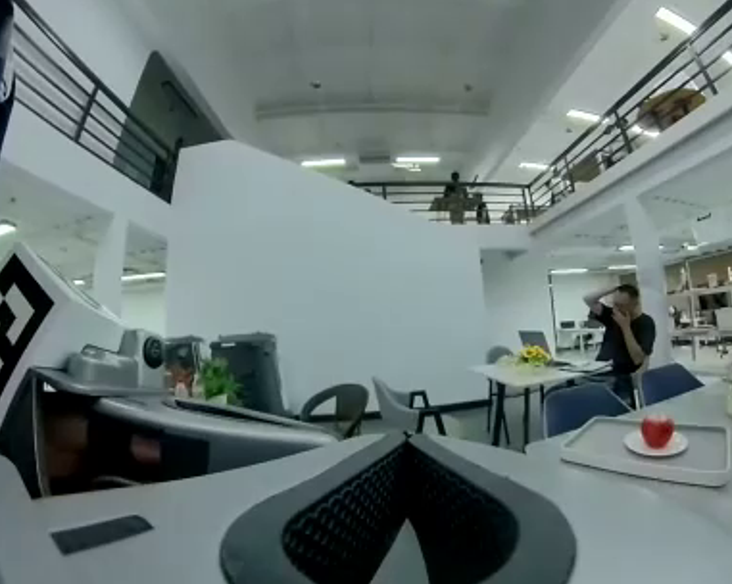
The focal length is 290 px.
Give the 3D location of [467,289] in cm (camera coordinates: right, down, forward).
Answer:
(121.6, -3.4, 332.0)

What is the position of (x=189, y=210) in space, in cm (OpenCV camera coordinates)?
(-220.9, -99.6, 332.7)

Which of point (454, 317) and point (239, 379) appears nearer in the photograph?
point (239, 379)

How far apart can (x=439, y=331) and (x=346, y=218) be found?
5.584ft

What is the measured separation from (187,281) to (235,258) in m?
0.656

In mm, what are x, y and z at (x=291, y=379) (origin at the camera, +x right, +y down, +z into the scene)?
(-817, 935, 3051)

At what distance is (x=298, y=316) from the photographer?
314.5 cm

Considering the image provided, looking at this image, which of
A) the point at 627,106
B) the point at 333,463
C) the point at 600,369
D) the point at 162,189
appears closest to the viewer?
the point at 333,463

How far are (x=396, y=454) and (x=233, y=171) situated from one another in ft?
13.198

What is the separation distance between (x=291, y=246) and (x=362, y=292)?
3.148 ft

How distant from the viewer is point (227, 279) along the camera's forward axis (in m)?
3.184

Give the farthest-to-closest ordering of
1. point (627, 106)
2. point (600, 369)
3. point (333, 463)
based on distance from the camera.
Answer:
point (627, 106) > point (600, 369) > point (333, 463)

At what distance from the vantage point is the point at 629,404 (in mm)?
1414

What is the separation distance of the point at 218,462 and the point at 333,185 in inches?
142.31

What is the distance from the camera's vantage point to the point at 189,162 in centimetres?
344.0

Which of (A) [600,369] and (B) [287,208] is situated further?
(B) [287,208]

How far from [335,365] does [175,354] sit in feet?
5.430

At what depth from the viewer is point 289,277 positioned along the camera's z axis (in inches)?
126.06

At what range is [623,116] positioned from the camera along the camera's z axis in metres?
2.448

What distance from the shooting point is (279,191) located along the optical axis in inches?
132.61

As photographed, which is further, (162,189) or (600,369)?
(162,189)

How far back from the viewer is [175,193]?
11.080 feet

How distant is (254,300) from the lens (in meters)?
3.153
